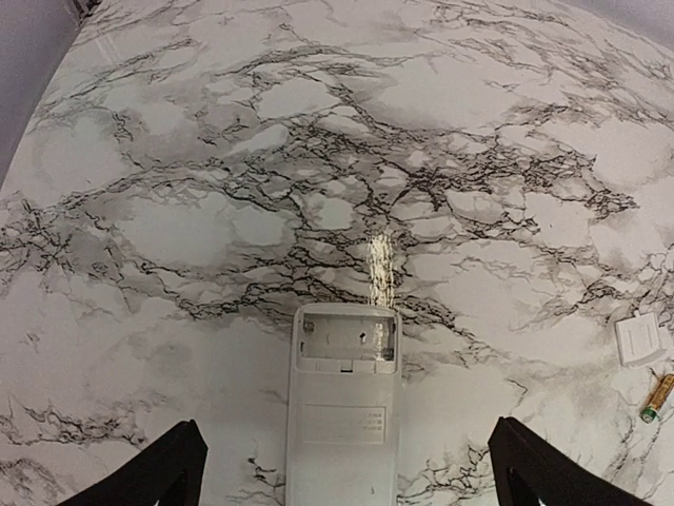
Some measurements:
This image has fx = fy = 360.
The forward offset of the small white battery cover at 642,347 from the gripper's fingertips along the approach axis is 84 millimetres.
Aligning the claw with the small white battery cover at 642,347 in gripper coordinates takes 213 millimetres right and 47 millimetres down.
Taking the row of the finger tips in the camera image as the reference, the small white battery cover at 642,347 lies above it.
